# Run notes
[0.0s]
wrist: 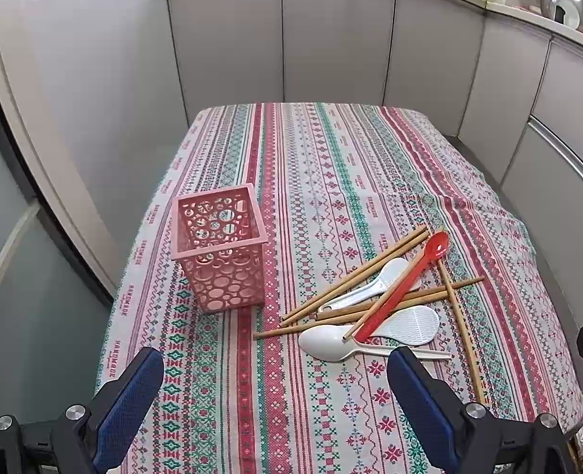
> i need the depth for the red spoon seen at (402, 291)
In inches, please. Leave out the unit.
11.7
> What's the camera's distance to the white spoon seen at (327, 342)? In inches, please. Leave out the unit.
10.1
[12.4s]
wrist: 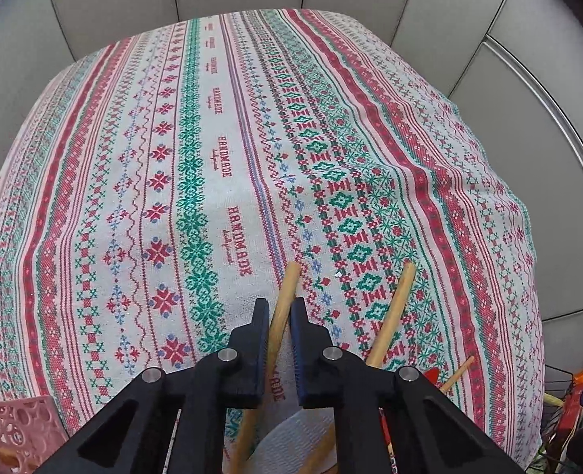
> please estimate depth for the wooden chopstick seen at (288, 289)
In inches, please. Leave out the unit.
5.1
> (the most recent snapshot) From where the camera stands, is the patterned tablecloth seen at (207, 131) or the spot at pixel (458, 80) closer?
patterned tablecloth seen at (207, 131)
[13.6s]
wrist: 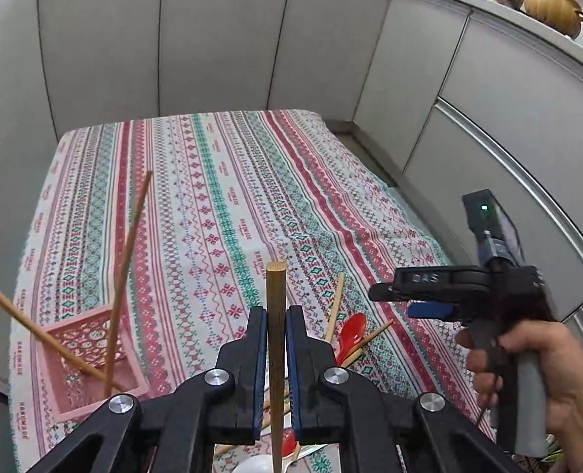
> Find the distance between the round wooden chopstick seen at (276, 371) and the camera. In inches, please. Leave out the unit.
5.0
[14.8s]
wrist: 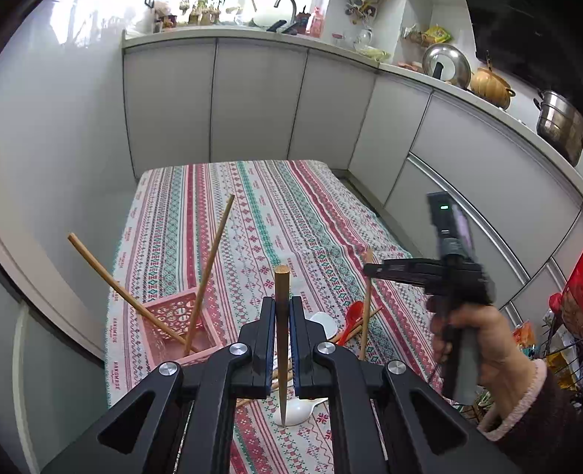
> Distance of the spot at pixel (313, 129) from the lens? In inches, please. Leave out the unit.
43.0
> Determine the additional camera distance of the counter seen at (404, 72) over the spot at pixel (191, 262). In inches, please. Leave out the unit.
14.6
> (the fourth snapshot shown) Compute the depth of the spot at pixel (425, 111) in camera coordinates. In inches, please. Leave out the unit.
29.0
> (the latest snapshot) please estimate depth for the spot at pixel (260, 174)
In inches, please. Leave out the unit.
25.0
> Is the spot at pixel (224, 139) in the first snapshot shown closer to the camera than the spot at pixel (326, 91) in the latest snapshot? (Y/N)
Y
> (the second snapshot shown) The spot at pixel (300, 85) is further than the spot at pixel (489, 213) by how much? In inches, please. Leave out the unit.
1.5
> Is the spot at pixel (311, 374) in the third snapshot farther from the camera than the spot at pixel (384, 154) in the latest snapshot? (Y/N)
N
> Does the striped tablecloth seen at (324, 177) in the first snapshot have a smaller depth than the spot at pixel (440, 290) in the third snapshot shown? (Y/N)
N
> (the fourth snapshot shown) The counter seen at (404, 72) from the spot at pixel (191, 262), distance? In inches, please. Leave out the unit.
44.3
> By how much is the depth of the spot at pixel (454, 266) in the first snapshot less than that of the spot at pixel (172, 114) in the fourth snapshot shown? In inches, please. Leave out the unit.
17.9
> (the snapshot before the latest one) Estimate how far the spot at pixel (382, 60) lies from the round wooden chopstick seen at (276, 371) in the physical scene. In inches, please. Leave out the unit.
48.3
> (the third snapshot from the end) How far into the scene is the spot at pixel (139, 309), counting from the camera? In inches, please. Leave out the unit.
4.6
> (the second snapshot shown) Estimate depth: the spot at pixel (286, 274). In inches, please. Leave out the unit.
5.3
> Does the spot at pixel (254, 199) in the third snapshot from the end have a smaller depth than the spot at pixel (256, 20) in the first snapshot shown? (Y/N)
Y
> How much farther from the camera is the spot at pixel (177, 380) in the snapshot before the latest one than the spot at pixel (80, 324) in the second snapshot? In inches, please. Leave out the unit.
6.5
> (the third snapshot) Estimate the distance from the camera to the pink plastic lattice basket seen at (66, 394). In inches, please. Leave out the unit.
6.6
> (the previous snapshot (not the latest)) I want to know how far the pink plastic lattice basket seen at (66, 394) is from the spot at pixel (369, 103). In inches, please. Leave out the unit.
51.4
